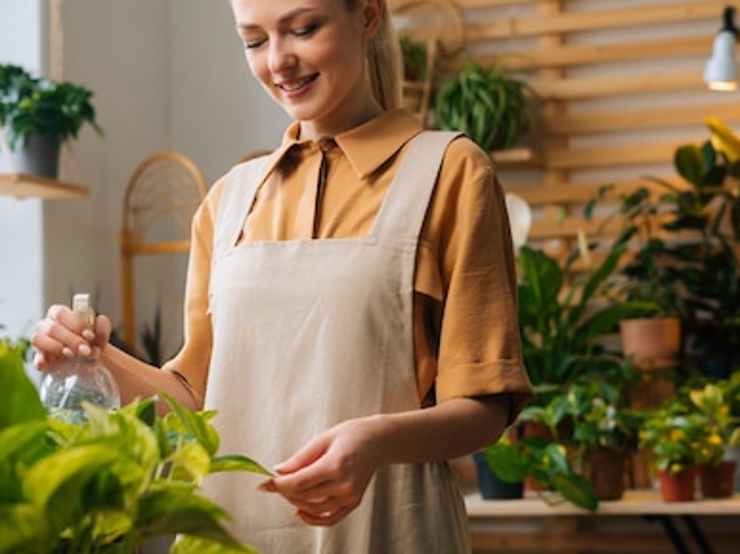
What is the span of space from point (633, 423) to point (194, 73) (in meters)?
2.14

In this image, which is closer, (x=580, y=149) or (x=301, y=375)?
(x=301, y=375)

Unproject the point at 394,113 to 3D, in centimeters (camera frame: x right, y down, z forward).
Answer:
(3, -21, 182)

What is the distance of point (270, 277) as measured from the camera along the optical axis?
67.9 inches

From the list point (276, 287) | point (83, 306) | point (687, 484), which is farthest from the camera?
point (687, 484)

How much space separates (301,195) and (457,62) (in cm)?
307

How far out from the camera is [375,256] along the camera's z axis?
1.67 m

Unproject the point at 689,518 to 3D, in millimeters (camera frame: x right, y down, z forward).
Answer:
(881, 668, 3951)

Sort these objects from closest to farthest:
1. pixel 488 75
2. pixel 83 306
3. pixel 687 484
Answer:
1. pixel 83 306
2. pixel 687 484
3. pixel 488 75

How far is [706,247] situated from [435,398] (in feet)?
9.39

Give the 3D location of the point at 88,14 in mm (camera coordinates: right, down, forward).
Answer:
(-910, -852, 4552)

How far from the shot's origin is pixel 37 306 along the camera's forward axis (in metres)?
4.10

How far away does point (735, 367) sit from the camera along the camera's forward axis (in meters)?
4.33

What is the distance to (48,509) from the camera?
932mm

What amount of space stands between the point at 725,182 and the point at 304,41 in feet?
10.2

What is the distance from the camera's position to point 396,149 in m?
1.75

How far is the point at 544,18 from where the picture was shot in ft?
15.6

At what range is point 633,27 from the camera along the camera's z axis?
472 centimetres

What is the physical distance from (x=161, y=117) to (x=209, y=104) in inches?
7.0

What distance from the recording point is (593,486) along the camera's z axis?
385 centimetres

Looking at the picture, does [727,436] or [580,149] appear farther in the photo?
[580,149]

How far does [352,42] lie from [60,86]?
2384 millimetres

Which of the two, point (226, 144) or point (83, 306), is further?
point (226, 144)
